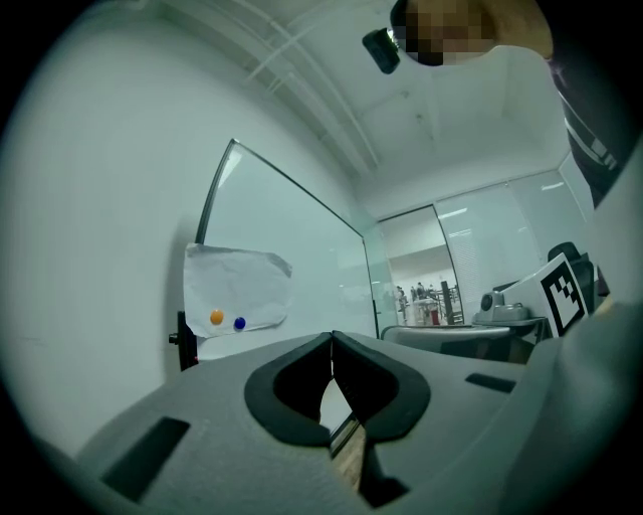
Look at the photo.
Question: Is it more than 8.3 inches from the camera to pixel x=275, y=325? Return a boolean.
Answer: true

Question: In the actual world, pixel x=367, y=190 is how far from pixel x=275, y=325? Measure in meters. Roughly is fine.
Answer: around 2.72 meters

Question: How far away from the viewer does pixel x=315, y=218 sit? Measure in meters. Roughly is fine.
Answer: around 0.77 meters

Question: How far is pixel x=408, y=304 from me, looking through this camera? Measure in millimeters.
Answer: around 2053 millimeters

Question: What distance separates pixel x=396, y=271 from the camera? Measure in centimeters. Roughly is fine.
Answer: around 224 centimeters

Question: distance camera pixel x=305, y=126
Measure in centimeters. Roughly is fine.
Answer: around 179 centimeters

